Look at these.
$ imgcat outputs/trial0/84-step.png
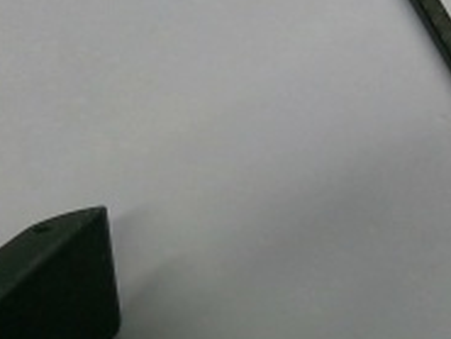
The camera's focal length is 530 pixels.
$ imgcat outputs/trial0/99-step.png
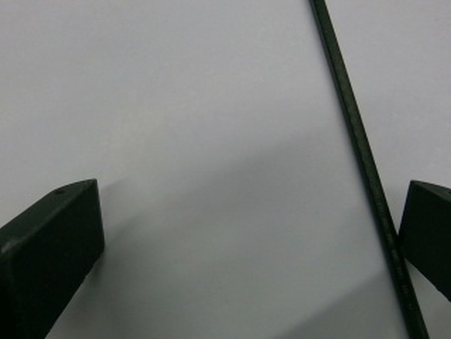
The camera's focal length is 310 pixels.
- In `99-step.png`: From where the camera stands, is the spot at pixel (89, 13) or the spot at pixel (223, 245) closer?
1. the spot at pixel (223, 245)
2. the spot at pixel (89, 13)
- 1
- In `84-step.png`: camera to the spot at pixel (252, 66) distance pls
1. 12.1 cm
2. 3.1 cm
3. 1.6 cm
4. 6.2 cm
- 1
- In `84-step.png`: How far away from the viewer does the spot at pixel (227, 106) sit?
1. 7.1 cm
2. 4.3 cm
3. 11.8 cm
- 3
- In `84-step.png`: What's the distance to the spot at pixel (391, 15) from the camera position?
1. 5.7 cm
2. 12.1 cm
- 2
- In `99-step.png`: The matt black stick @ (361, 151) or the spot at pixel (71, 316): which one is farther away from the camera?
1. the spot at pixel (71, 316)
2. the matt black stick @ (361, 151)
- 2
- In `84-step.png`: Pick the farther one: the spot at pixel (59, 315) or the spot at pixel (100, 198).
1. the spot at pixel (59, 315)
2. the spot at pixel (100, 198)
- 2
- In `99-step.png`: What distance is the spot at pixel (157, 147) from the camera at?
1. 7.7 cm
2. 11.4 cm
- 2
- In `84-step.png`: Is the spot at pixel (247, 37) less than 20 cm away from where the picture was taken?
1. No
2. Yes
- 2
